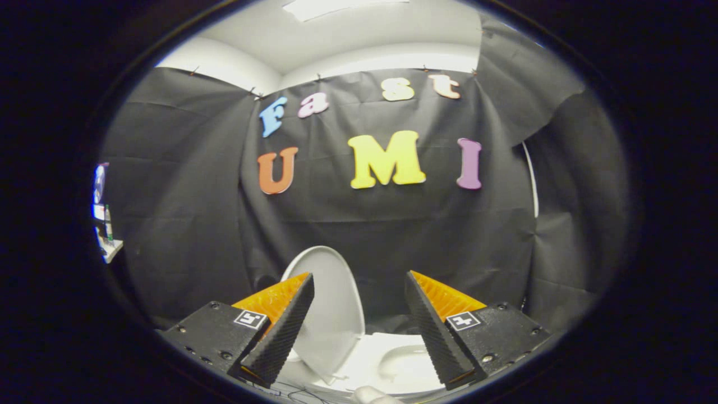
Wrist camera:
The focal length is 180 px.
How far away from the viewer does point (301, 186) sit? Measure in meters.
1.077 m.
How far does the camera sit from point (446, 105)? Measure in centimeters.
84.7 cm.
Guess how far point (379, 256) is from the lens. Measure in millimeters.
961 mm.
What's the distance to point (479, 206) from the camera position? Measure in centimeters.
83.1 cm.
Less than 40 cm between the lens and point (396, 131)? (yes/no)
No.
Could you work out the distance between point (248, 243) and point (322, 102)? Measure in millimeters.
1258 mm.
